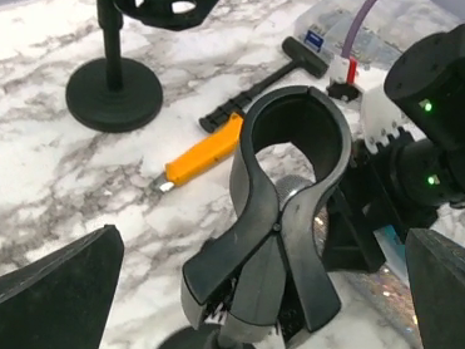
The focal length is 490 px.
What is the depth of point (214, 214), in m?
0.534
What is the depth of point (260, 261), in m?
0.169
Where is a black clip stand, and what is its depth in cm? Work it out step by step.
Pixel: (257, 275)
Endpoints: (201, 250), (338, 308)
Size in pixels = sqrt((338 - 201)^2 + (308 - 250)^2) = 149 px
Actual size: about 5.2 cm
Distance = focal length * actual size / size in pixels = 490 * 5.2 / 149 = 17.1 cm
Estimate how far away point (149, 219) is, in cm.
51.3
